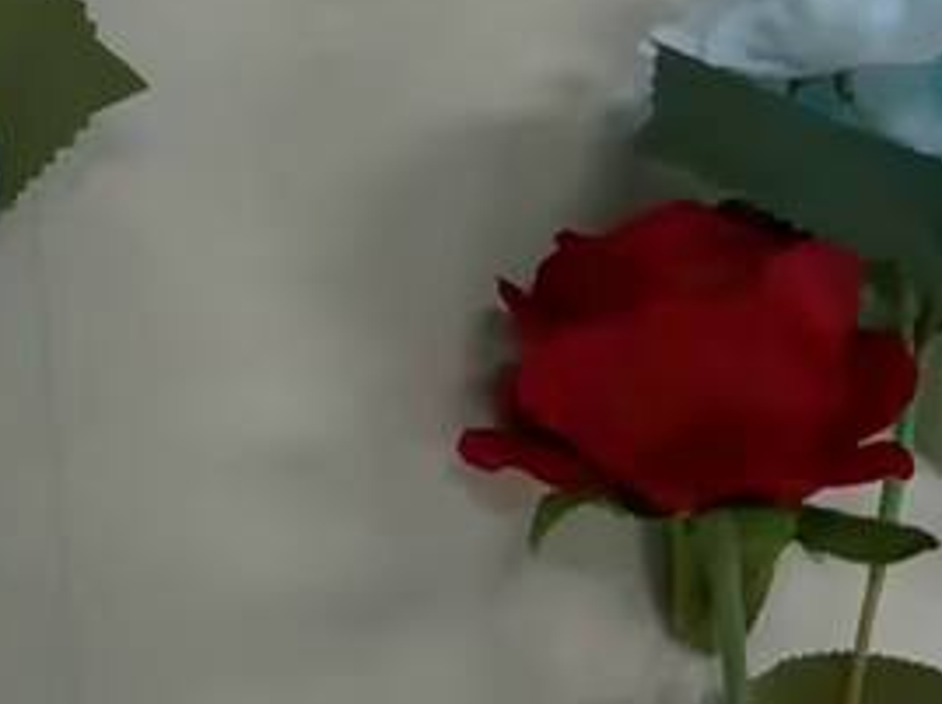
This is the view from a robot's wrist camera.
Input: What would you say the width of the red rose at [674, 355] is? A rough figure will do.
Output: Just about 8 cm.
Input: How far away from the viewer does the red rose at [674, 355] sit? A rough figure will do.
Output: Maybe 26 cm.
